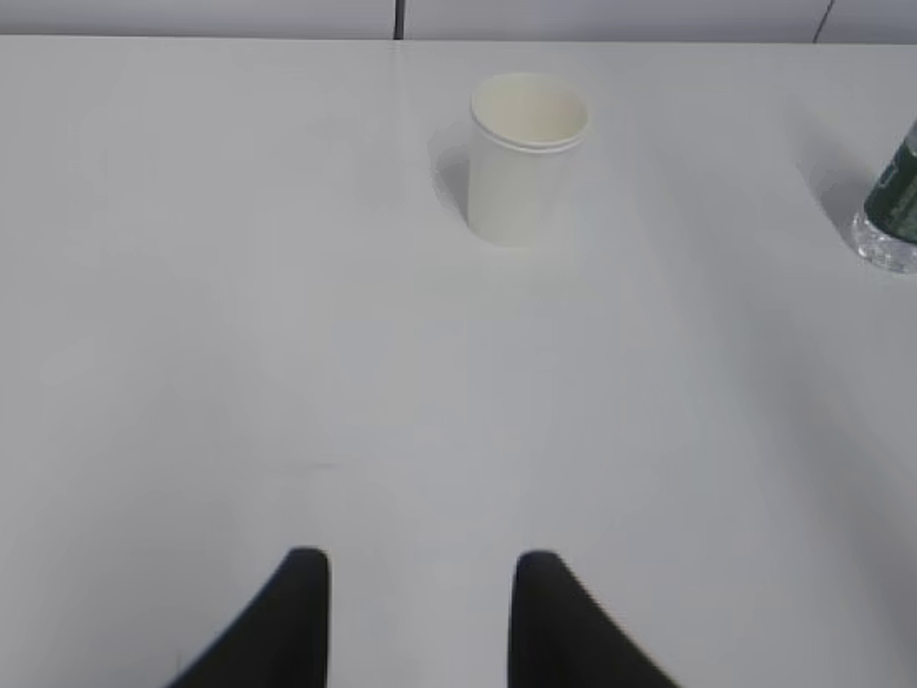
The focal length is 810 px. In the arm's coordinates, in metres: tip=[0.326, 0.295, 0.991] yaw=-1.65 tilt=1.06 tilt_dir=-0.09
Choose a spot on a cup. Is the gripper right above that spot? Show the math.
Cup: at (529, 158)
Where the gripper would land: below the image
Error right in the image ≈ 0.065 m
Error up in the image ≈ 0.332 m
Image right, in the arm's axes = (cos(yaw), sin(yaw)) = (cos(-1.65), sin(-1.65)) = (-0.079, -0.997)
Image up, in the arm's axes = (-sin(yaw), cos(yaw)) = (0.997, -0.079)
Move = error right × image right + error up × image up = 0.065 × (-0.079, -0.997) + 0.332 × (0.997, -0.079) = (0.326, -0.091) m
New position = tip + move = (0.326, 0.295) + (0.326, -0.091) = (0.652, 0.204) m
Length of the move = √(0.326² + (-0.091)²) = 0.338 m
Lined up (within 0.02 m)? 0.338 ≥ 0.02, so no
